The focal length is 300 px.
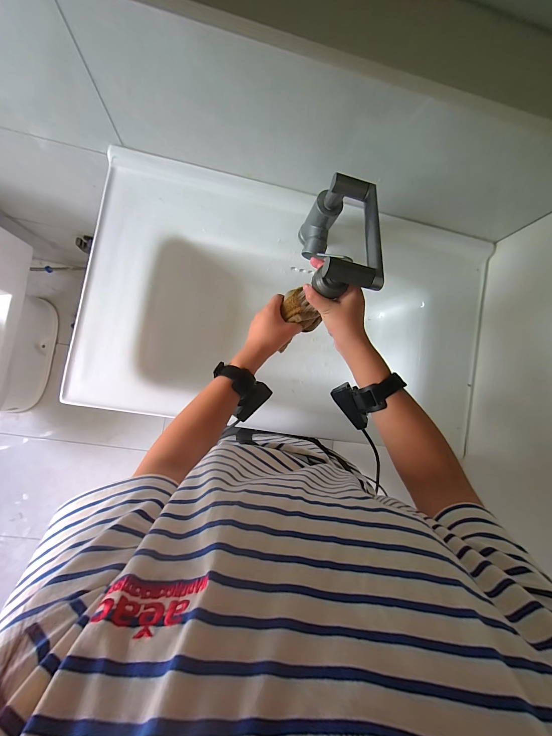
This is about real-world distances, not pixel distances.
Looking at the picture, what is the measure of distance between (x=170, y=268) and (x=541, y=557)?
2.885 feet

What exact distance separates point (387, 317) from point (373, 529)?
574mm

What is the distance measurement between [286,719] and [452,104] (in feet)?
2.21

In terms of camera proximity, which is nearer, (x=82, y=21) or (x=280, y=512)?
(x=280, y=512)

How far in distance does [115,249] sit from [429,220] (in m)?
0.64

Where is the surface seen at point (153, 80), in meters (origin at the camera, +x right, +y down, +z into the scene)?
(-0.170, -0.398, 0.411)

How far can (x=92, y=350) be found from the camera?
0.54 m

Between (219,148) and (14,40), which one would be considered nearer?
(219,148)

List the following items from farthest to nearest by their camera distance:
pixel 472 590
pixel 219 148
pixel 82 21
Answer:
pixel 219 148 > pixel 82 21 > pixel 472 590

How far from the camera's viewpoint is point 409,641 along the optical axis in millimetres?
162

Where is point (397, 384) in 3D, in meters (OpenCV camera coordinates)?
(0.163, 0.022, 0.399)

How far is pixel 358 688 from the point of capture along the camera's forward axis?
13.9 centimetres

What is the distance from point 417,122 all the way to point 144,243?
50.0 centimetres

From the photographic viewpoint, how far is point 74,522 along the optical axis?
26.9 cm

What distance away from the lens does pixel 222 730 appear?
123 mm

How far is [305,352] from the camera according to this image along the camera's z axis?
0.75 m

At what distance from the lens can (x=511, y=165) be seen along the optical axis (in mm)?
486

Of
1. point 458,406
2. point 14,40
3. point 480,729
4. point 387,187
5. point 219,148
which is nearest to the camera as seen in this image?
point 480,729

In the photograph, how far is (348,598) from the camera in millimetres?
178

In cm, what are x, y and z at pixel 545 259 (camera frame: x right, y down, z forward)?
(48.8, -19.7, 53.7)

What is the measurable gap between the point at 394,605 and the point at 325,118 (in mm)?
619

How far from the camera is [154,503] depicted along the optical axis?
0.883ft

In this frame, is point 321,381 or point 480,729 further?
point 321,381
